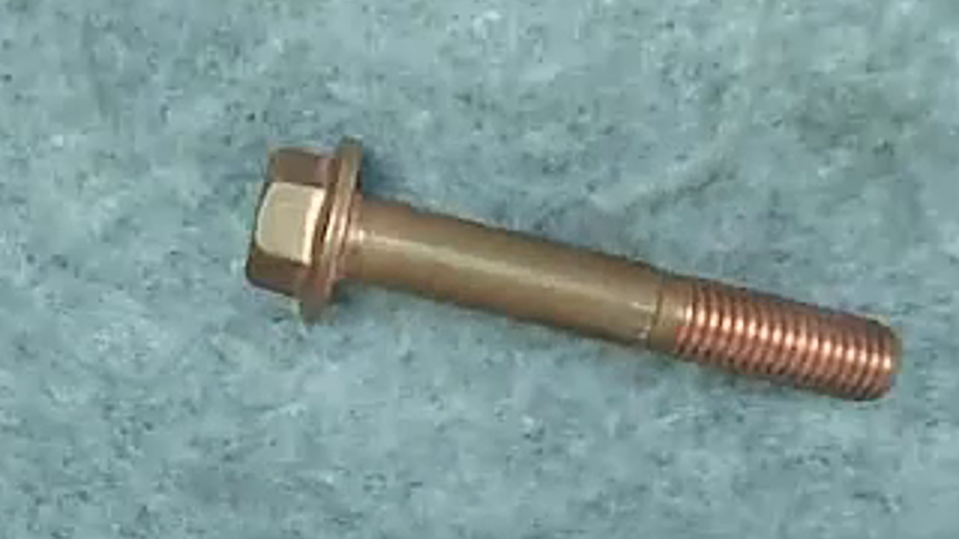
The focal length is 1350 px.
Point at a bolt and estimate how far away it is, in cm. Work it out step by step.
Location: (558, 276)
Opposite edges: (255, 218), (807, 302)
Size in the image = sqrt((807 - 255)^2 + (302 - 218)^2) = 558 px
Actual size: about 6.6 cm
Depth = focal length * actual size / size in the image = 1350 * 6.6 / 558 = 16.0 cm
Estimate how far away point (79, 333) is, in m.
0.173
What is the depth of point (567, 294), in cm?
15.4
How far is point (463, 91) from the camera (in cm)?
15.1
